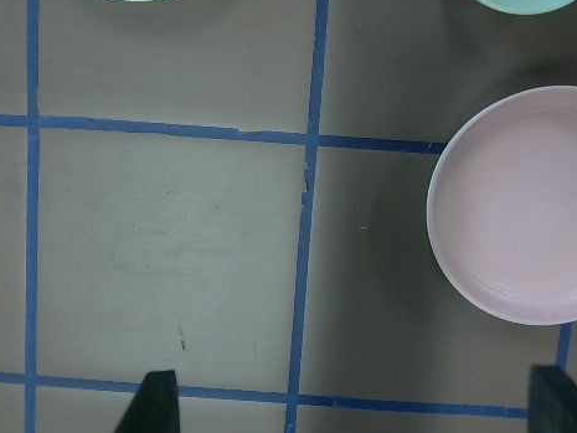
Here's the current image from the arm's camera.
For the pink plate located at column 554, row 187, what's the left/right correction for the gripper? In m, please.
For the pink plate located at column 554, row 187: 0.20 metres to the right.
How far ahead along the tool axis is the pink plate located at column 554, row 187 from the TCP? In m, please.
0.34 metres along the approach axis.
